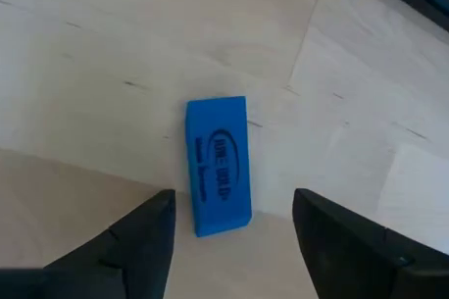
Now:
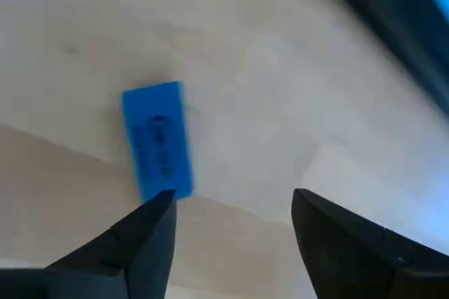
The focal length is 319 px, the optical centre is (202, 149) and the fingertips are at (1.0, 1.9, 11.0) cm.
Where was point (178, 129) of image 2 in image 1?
[241, 145]
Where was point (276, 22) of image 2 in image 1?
[323, 24]
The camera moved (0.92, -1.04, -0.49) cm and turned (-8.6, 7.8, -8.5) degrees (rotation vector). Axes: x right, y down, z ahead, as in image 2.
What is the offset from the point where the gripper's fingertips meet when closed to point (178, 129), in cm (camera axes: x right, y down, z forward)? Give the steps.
In image 1: (241, 145)
Lens distortion: small
With the camera's turn undone = (241, 145) rotated by (8.6, -7.8, 8.5) degrees = (201, 100)
Disparity in y = 100 − 129 = -29 px
Pixels from centre = 100 − 149 = -49 px
Depth = (focal length × move down − pixels from centre × move ahead) ÷ disparity = (319 × (-1.04) − (-49) × (-0.49)) ÷ (-29) = (-331.76 − 24.01) ÷ (-29) = -355.77 ÷ (-29) = 12.3 cm
Right of the camera = (x − centre x) × depth ÷ focal length = (178 − 202) × 12.3 ÷ 319 = -0.9 cm
Down from the camera = (y − centre y) × depth ÷ focal length = (129 − 149) × 12.3 ÷ 319 = -0.8 cm
From the fingertips = (right, down, depth) − fingertips = (-0.9, -0.8, 12.3) − (1.0, 1.9, 11.0) = (-1.9, -2.7, 1.3) cm
Between the fingers? no
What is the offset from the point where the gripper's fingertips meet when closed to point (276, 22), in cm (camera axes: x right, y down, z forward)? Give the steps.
In image 1: (323, 24)
Lens distortion: small
With the camera's turn undone = (323, 24) rotated by (8.6, -7.8, 8.5) degrees = (303, -10)
Disparity in y = -10 − 22 = -32 px
Pixels from centre = -10 − 149 = -159 px
Depth = (focal length × move down − pixels from centre × move ahead) ÷ disparity = (319 × (-1.04) − (-159) × (-0.49)) ÷ (-32) = (-331.76 − 77.91) ÷ (-32) = -409.67 ÷ (-32) = 12.8 cm
Right of the camera = (x − centre x) × depth ÷ focal length = (276 − 202) × 12.8 ÷ 319 = 3.0 cm
Down from the camera = (y − centre y) × depth ÷ focal length = (22 − 149) × 12.8 ÷ 319 = -5.1 cm
From the fingertips = (right, down, depth) − fingertips = (3.0, -5.1, 12.8) − (1.0, 1.9, 11.0) = (2.0, -7.0, 1.8) cm
Between the fingers? no
